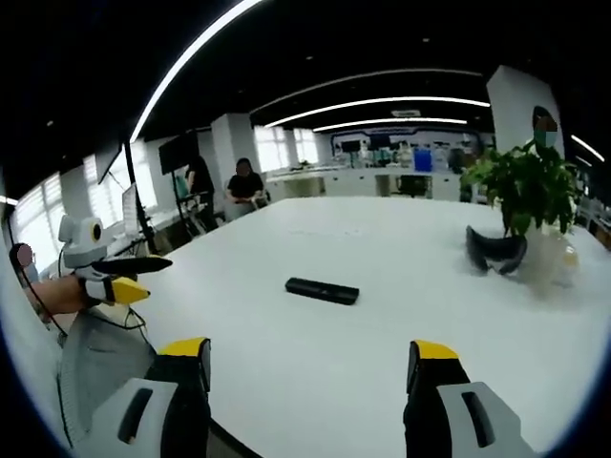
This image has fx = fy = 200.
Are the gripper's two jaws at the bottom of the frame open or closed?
The jaws are open, with a wide gap between them.
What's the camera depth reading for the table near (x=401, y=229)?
609 mm.
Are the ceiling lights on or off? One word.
On
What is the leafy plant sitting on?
It's sitting on the big white table.
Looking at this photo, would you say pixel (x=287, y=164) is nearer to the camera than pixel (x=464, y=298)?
Nope.
